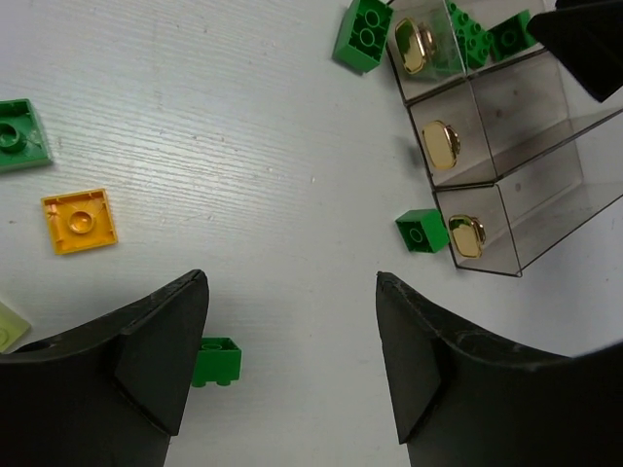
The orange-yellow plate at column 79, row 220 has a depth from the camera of 214 mm.
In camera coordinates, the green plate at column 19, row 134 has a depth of 198 mm.
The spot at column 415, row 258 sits 338 mm from the camera.
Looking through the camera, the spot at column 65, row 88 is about 224 mm away.
